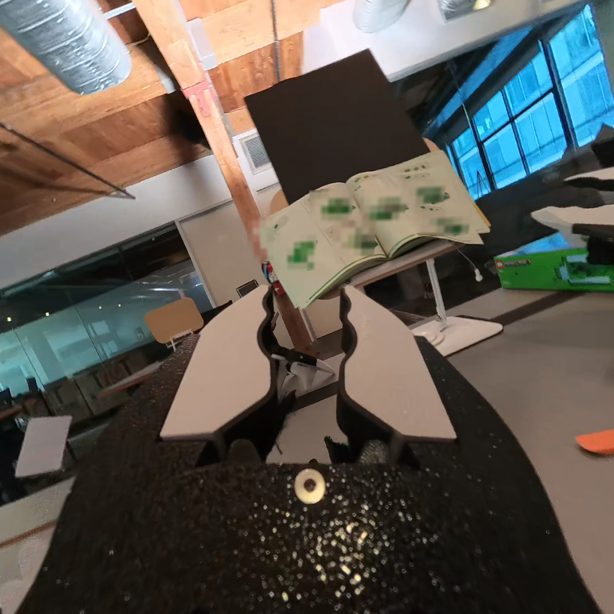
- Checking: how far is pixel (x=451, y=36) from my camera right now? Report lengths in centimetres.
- Roughly 245.7 centimetres.
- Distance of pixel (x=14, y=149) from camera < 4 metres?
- Yes
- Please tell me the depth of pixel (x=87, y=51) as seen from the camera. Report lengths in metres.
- That's 1.471 metres.
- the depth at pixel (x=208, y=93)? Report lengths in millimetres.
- That's 2372 millimetres.
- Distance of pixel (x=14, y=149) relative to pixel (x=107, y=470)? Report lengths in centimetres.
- Best guess: 390.5 centimetres.
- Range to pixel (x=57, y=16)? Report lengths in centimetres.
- Around 128.2 centimetres.
